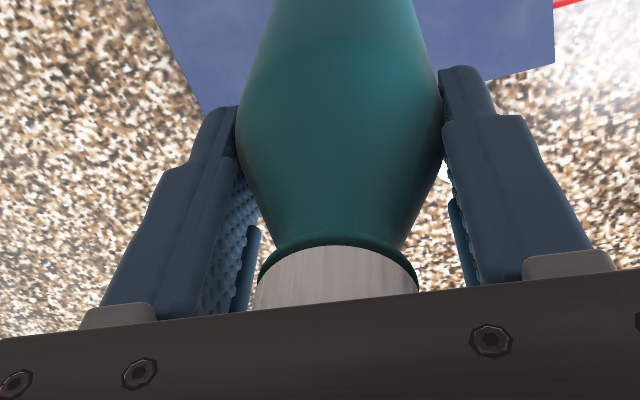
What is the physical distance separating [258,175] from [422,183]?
36 mm

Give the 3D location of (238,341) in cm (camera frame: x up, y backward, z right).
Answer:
(-1.8, -6.7, -1.0)

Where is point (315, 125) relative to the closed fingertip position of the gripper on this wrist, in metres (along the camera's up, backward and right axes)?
(-0.005, 0.043, -0.008)

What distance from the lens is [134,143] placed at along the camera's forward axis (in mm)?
486

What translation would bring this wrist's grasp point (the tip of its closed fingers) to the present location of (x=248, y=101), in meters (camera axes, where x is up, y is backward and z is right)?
(0.004, 0.025, -0.024)

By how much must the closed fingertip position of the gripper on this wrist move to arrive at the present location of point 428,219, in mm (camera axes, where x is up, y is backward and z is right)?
(-40, -376, 102)

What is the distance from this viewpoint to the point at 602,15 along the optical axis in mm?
399

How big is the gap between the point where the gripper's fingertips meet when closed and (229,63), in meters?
0.27

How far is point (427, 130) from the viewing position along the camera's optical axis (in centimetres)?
12.0

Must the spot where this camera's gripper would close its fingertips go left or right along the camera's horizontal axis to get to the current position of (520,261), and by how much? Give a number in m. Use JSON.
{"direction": "right", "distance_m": 0.024}

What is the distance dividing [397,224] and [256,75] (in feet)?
0.17

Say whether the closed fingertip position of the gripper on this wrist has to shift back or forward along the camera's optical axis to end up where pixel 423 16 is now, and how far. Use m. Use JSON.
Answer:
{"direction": "forward", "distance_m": 0.217}

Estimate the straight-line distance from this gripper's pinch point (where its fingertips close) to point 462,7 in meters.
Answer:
0.26

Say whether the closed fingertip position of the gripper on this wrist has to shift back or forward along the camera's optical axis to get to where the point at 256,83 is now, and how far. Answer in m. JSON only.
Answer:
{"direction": "back", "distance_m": 0.026}

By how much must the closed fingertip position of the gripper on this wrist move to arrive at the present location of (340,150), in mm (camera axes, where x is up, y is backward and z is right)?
(-10, 47, -3)

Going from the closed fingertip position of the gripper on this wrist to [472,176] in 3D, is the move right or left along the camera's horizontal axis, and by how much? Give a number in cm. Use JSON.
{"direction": "right", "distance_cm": 2.2}

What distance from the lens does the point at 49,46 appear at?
431 millimetres

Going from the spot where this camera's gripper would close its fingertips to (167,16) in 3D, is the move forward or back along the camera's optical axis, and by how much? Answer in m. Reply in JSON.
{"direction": "forward", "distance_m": 0.222}

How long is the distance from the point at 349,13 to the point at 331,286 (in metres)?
0.08

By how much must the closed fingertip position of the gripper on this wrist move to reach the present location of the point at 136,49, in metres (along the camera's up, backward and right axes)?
(0.103, -0.278, -0.157)
